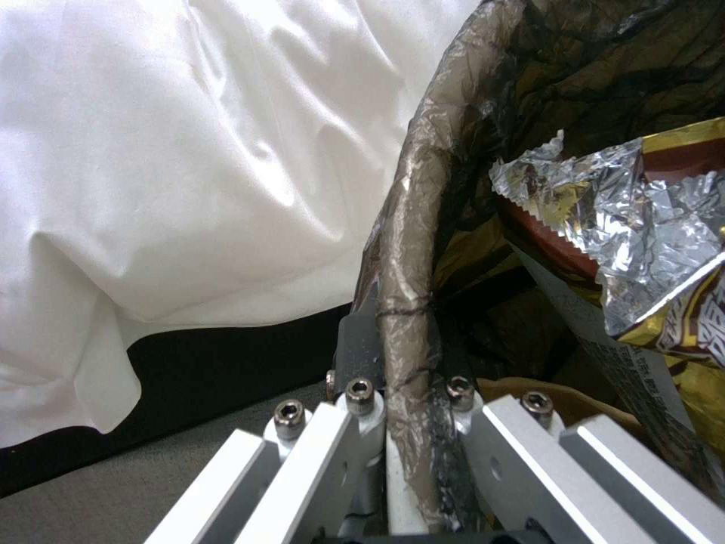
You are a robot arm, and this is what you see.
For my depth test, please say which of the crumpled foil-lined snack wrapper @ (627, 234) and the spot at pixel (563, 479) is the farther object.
crumpled foil-lined snack wrapper @ (627, 234)
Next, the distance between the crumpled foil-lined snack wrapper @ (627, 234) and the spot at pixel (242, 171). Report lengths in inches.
8.2
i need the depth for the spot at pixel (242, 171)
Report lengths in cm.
23.9
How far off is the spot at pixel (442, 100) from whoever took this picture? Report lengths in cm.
12.2
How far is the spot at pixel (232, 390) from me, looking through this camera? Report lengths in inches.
15.4
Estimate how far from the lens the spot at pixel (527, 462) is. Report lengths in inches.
3.0
